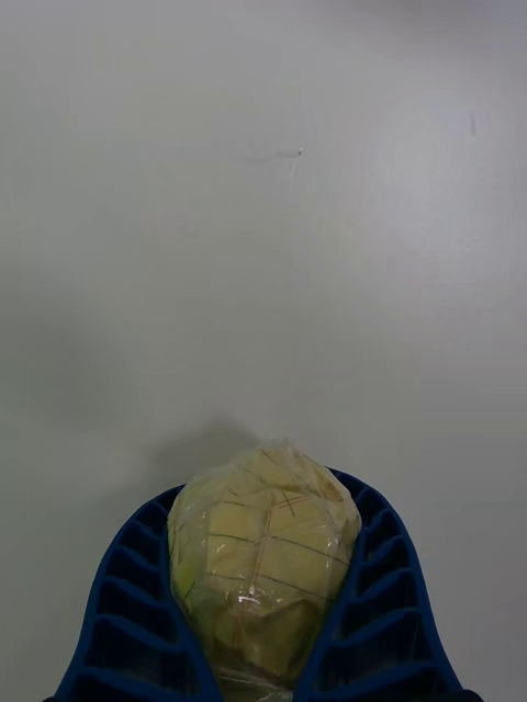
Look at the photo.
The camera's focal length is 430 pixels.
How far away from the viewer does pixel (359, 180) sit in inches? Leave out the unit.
7.5

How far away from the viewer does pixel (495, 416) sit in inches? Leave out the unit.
6.9

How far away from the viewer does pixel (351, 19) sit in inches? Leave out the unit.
8.3

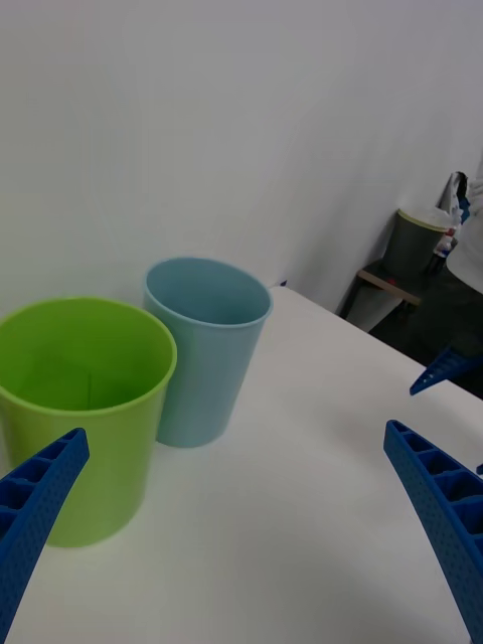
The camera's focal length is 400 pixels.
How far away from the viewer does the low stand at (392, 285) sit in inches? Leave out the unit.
60.5

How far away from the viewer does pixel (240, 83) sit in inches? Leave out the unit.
23.1

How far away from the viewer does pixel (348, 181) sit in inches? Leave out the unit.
41.4

